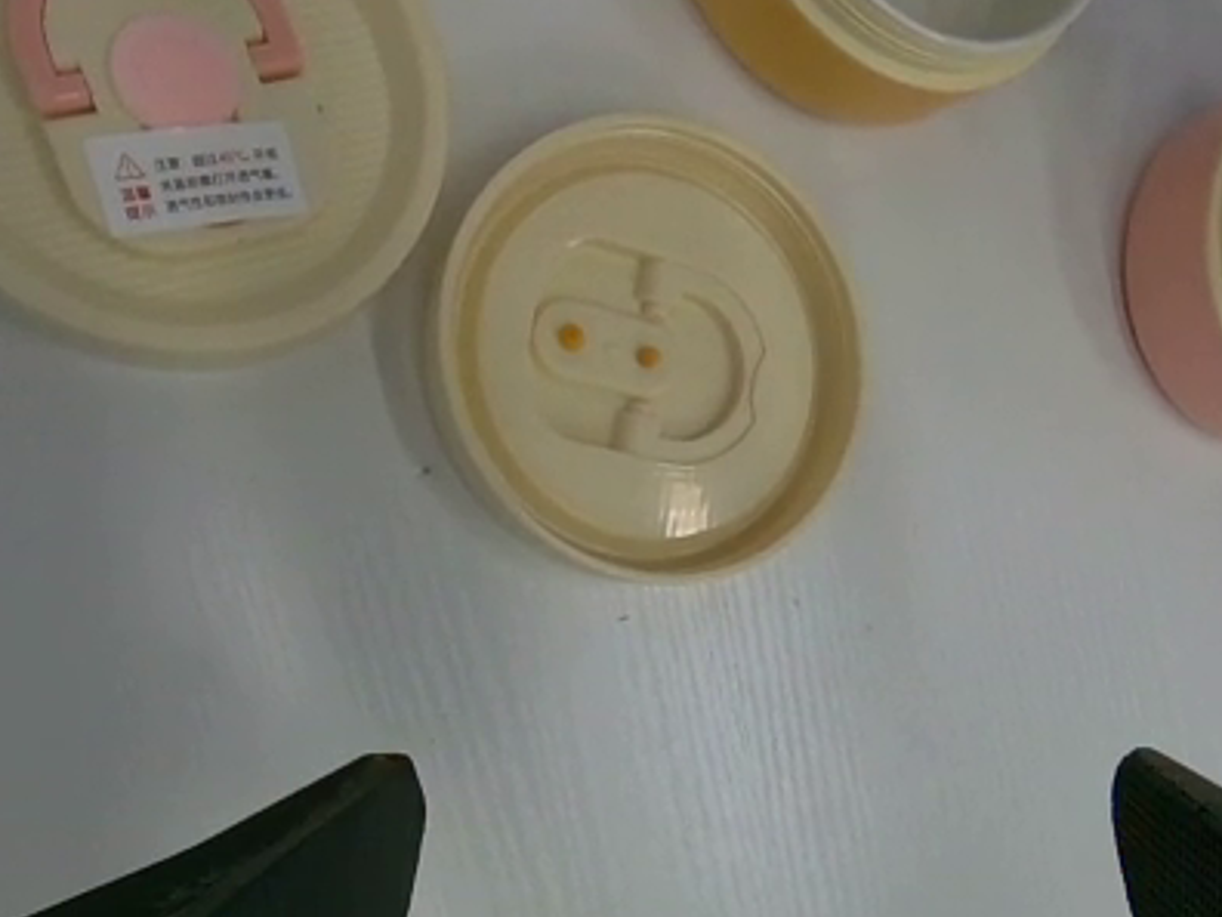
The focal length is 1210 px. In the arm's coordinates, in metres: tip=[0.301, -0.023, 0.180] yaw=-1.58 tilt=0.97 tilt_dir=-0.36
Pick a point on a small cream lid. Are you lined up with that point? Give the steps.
Small cream lid: pixel (646, 378)
Spot straight below the gripper: (461, 715)
Offset right in the picture ≈ 0.046 m
Offset up in the picture ≈ 0.085 m
Picture right, in the arm's axes = (cos(yaw), sin(yaw)) = (cos(-1.58), sin(-1.58)) = (-0.009, -1.000)
Picture up, in the arm's axes = (-sin(yaw), cos(yaw)) = (1.000, -0.009)
Move = offset right × picture right + offset up × picture up = 0.046 × (-0.009, -1.000) + 0.085 × (1.000, -0.009) = (0.085, -0.047) m
New position = tip + move = (0.301, -0.023) + (0.085, -0.047) = (0.386, -0.070) m
Length of the move = √(0.085² + (-0.047)²) = 0.097 m
Lined up (within 0.02 m)? 0.097 ≥ 0.02, so no
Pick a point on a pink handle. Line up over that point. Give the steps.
Pink handle: pixel (57, 87)
Spot straight below the gripper: (461, 715)
Offset right in the picture ≈ -0.086 m
Offset up in the picture ≈ 0.128 m
Picture right, in the arm's axes = (cos(yaw), sin(yaw)) = (cos(-1.58), sin(-1.58)) = (-0.009, -1.000)
Picture up, in the arm's axes = (-sin(yaw), cos(yaw)) = (1.000, -0.009)
Move = offset right × picture right + offset up × picture up = -0.086 × (-0.009, -1.000) + 0.128 × (1.000, -0.009) = (0.129, 0.085) m
New position = tip + move = (0.301, -0.023) + (0.129, 0.085) = (0.430, 0.062) m
Length of the move = √(0.129² + 0.085²) = 0.154 m
Already lined up (within 0.02 m)? 0.154 ≥ 0.02, so no
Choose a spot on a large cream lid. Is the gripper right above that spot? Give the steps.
Large cream lid: pixel (158, 103)
Spot straight below the gripper: (461, 715)
Offset right in the picture ≈ -0.068 m
Offset up in the picture ≈ 0.128 m
Picture right, in the arm's axes = (cos(yaw), sin(yaw)) = (cos(-1.58), sin(-1.58)) = (-0.009, -1.000)
Picture up, in the arm's axes = (-sin(yaw), cos(yaw)) = (1.000, -0.009)
Move = offset right × picture right + offset up × picture up = -0.068 × (-0.009, -1.000) + 0.128 × (1.000, -0.009) = (0.129, 0.067) m
New position = tip + move = (0.301, -0.023) + (0.129, 0.067) = (0.430, 0.044) m
Length of the move = √(0.129² + 0.067²) = 0.145 m
Lined up (within 0.02 m)? 0.145 ≥ 0.02, so no
